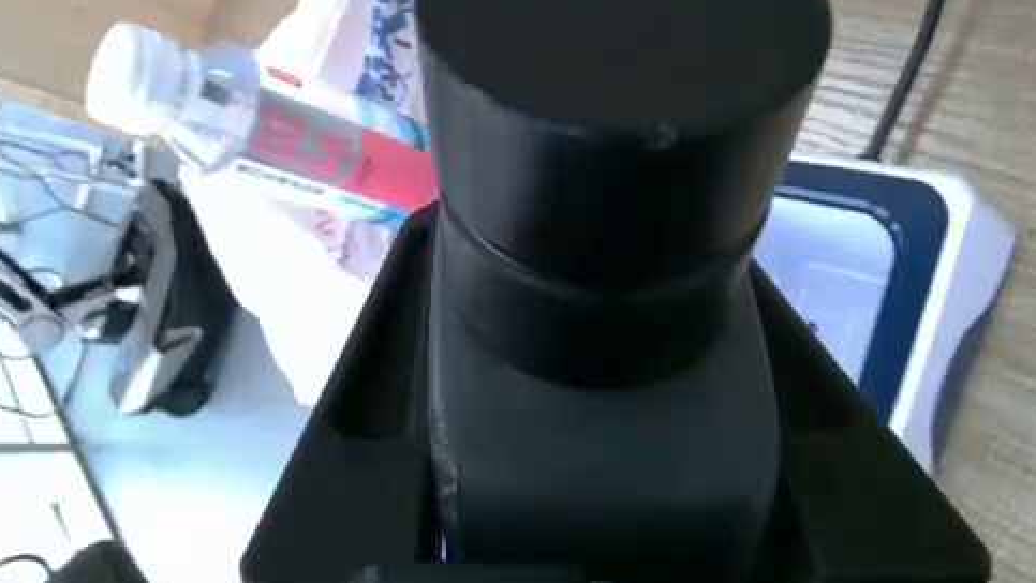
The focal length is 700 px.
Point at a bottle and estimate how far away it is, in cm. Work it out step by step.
Position in the image: (258, 127)
Opposite edges: (246, 181), (282, 73)
Apparent span = √((282 − 246)² + (181 − 73)²) = 114 px
Actual span ≈ 4.7 cm
Depth = focal length × actual span ÷ apparent span = 700 × 4.7 ÷ 114 = 28.9 cm
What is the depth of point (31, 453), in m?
2.25
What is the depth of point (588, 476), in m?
0.07
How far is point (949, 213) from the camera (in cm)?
19.3
